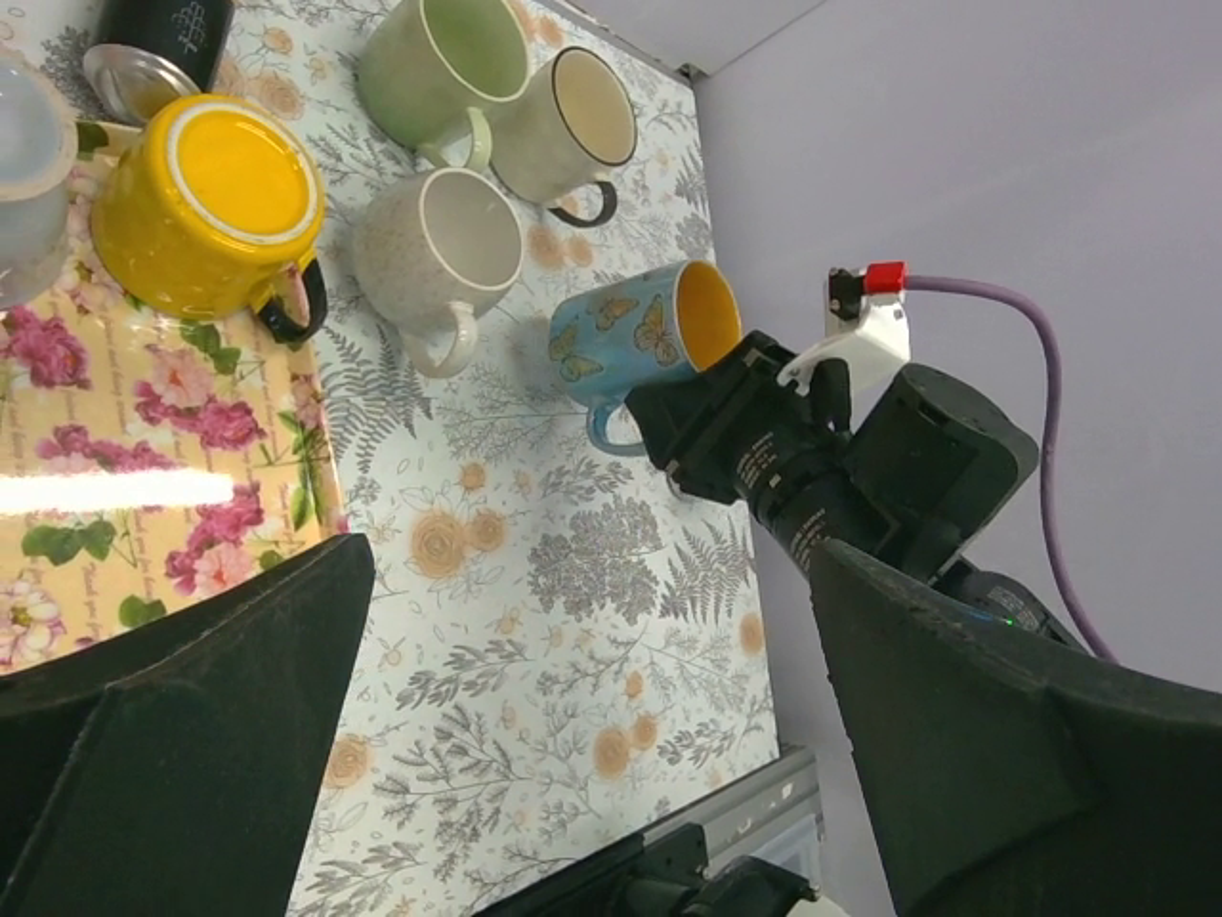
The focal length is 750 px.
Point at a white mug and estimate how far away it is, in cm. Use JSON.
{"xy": [569, 132], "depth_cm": 52.4}
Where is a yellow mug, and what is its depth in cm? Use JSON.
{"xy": [210, 209], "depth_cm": 33.5}
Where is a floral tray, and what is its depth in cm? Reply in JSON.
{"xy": [167, 469], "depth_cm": 38.2}
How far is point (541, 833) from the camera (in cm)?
51.9
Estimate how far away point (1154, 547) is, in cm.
55.9
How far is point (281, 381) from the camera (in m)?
0.435
